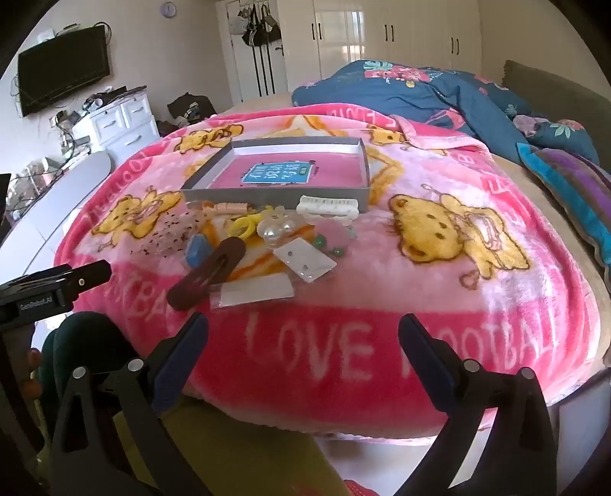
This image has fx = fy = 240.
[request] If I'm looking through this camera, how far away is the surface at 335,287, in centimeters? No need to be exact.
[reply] 23
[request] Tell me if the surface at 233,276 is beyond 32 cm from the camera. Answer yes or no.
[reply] No.
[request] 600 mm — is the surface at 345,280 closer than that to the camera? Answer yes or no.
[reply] Yes.
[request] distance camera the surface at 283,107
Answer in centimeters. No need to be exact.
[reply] 103
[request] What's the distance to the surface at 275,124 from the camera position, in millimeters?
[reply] 652
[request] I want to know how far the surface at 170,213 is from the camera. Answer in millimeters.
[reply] 369
